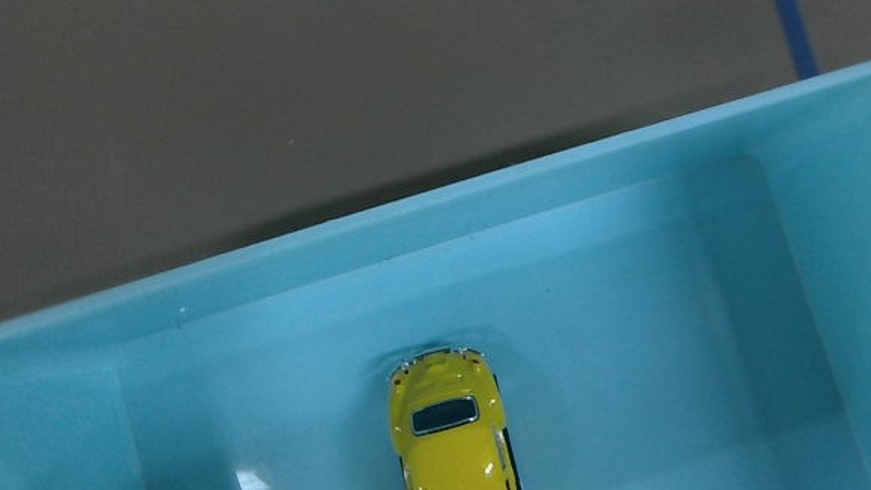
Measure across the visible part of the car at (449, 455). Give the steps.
Physical span ≈ 4.3 cm
Endpoints: (401, 467), (509, 442)
Apparent span = √((509 − 401)² + (467 − 442)²) = 111 px
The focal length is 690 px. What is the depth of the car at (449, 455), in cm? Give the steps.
Depth = focal length × physical span ÷ apparent span = 690 × 4.3 ÷ 111 = 26.7 cm
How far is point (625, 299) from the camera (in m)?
0.320
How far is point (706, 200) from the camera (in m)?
0.326
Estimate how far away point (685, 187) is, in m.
0.328
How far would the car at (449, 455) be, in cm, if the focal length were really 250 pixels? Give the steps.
Depth = focal length × physical span ÷ apparent span = 250 × 4.3 ÷ 111 = 9.7 cm
